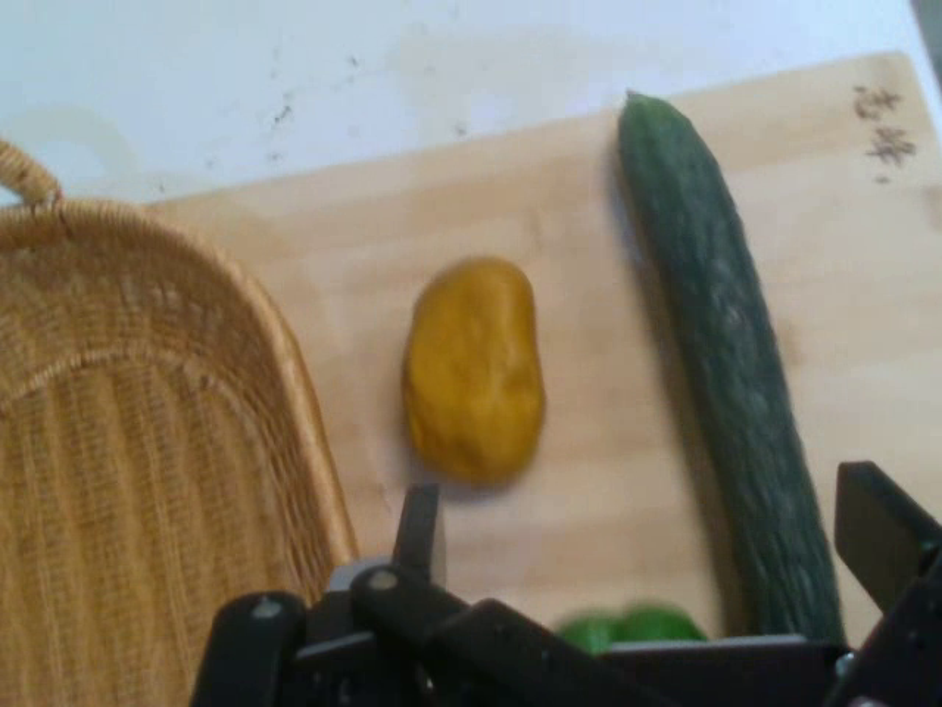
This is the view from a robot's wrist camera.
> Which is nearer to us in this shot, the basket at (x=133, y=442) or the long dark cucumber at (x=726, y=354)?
the long dark cucumber
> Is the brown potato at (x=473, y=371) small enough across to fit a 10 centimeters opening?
yes
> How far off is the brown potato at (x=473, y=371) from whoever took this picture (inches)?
14.0 inches
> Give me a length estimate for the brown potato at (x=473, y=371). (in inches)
3.8 inches
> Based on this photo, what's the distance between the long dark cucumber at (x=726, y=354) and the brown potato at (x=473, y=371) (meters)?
0.102 meters
